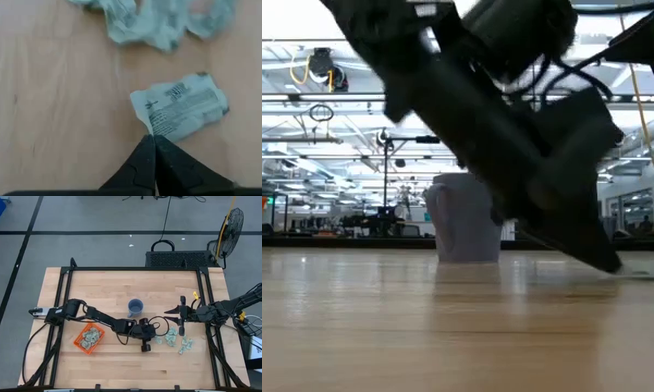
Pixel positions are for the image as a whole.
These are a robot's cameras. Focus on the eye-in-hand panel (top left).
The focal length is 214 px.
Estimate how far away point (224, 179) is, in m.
0.06
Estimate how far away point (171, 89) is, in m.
0.12
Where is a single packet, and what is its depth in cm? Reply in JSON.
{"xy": [183, 106], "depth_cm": 11.6}
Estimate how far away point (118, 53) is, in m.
0.14
